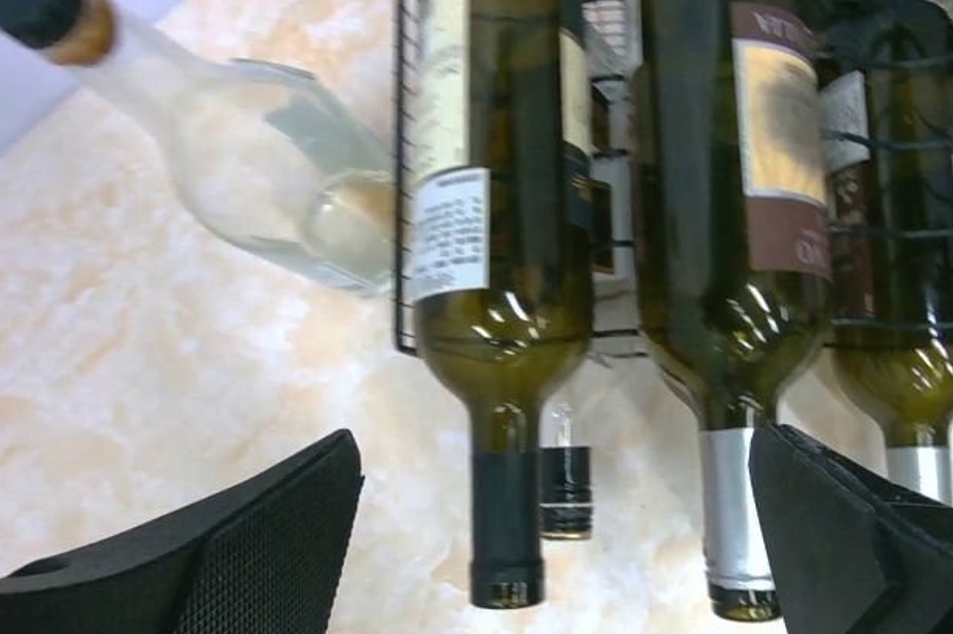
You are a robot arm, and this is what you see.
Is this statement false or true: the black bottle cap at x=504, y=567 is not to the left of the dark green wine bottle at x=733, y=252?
false
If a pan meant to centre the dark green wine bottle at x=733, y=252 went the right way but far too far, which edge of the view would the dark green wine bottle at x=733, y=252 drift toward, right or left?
left
